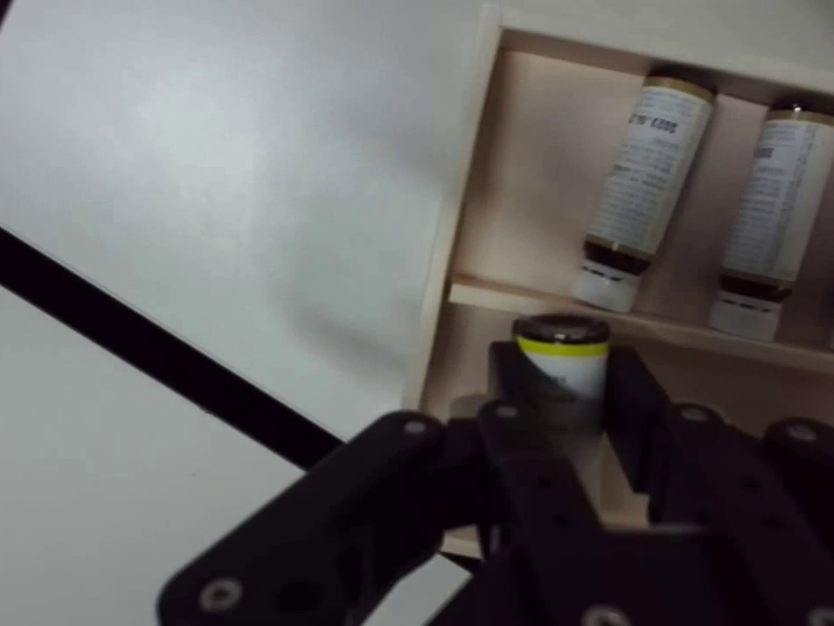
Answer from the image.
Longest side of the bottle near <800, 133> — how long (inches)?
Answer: 3.1 inches
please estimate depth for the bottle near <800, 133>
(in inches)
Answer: 8.0 inches
